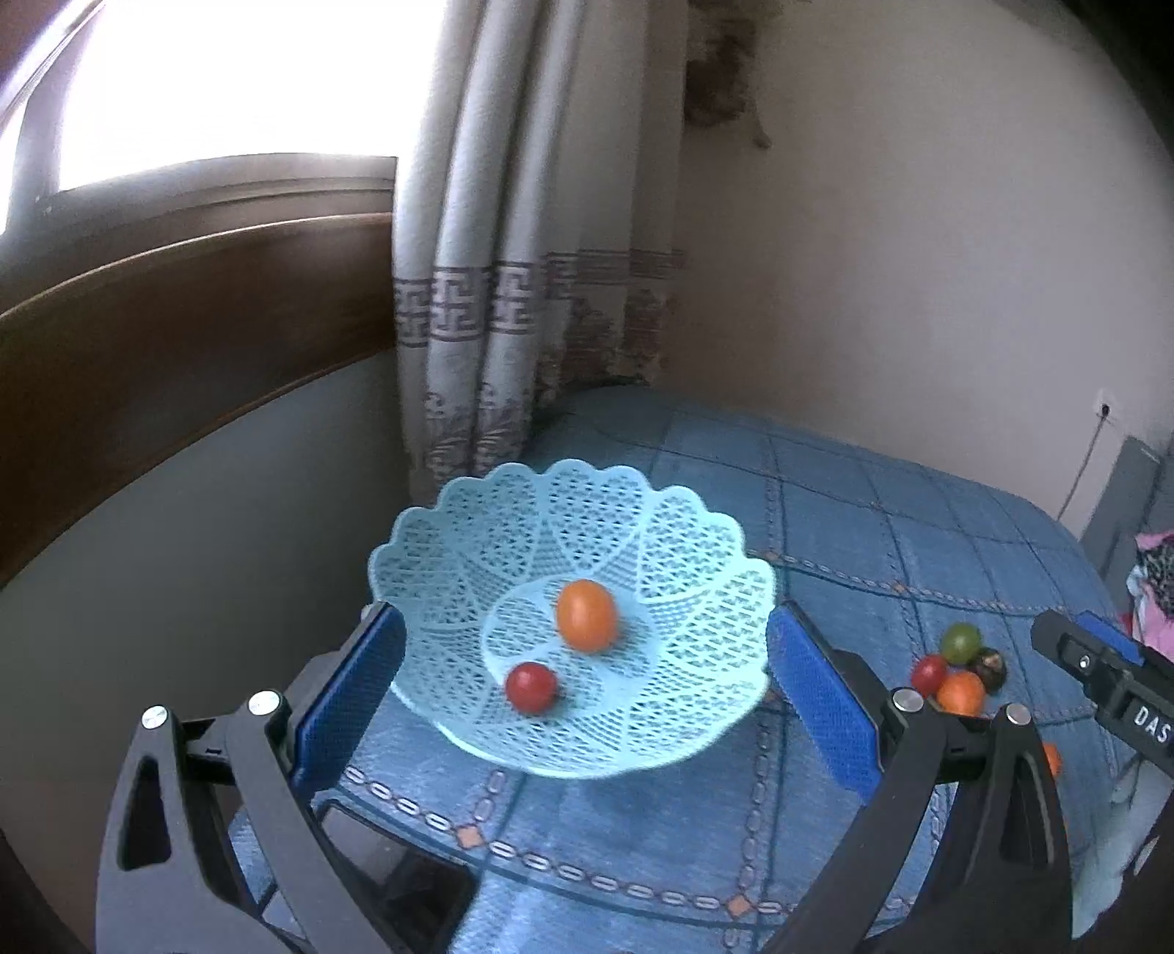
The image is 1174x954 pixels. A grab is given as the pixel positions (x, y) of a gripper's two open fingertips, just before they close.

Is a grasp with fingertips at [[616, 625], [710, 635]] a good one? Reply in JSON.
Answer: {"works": false, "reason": "finger_hits_object"}

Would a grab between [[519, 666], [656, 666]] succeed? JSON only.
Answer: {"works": false, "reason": "slips"}

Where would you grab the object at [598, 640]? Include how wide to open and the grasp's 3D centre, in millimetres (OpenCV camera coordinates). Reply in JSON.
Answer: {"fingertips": [[535, 622], [635, 640]], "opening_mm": 58, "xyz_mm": [2, 85, 249]}

